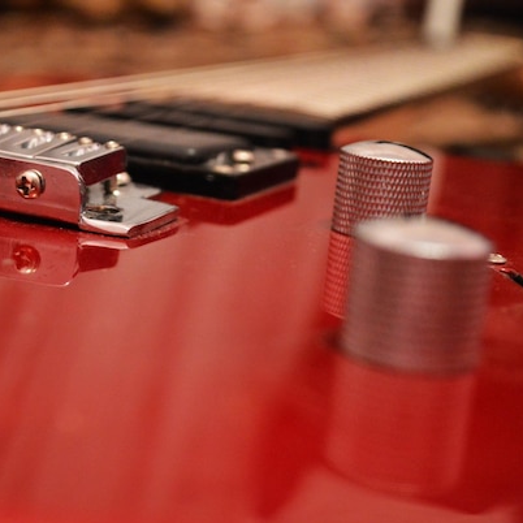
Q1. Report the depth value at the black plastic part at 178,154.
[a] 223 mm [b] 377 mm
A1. b

